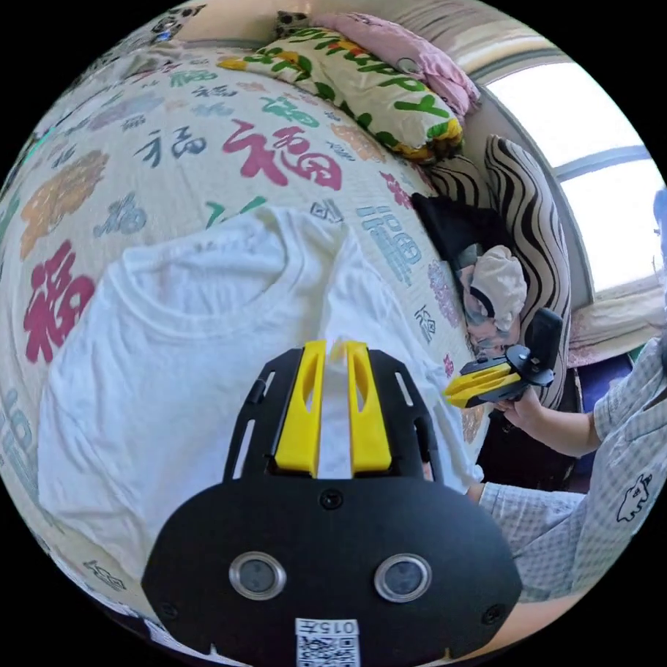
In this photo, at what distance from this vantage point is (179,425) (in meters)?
0.13

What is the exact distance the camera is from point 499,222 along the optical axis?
1.410 feet

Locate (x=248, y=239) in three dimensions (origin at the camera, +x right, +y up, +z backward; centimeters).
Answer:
(-8.8, 9.8, -19.2)

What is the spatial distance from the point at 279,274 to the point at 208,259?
0.07 m

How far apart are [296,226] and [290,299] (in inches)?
3.73

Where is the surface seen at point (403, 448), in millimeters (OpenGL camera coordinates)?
(24, -40, -62)

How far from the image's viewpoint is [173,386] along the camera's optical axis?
13.5 centimetres

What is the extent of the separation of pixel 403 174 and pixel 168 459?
0.75 meters

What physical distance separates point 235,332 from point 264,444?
131mm

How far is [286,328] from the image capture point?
0.20 metres

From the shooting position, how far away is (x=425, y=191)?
1.758 ft

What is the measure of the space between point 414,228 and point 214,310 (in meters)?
0.42

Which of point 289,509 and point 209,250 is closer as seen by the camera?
point 289,509

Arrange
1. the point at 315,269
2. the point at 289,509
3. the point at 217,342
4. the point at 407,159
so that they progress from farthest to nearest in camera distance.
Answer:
the point at 407,159
the point at 315,269
the point at 217,342
the point at 289,509

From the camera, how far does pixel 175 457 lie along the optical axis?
0.12m

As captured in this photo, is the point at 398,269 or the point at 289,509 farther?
the point at 398,269

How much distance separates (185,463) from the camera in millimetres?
125

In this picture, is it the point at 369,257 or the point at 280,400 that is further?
the point at 369,257

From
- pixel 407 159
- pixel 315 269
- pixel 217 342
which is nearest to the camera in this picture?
pixel 217 342

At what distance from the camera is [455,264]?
45.9cm

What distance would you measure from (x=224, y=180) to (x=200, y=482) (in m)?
0.32

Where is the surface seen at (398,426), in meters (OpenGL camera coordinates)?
(0.024, -0.035, -0.070)

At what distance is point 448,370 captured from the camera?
35.8 cm
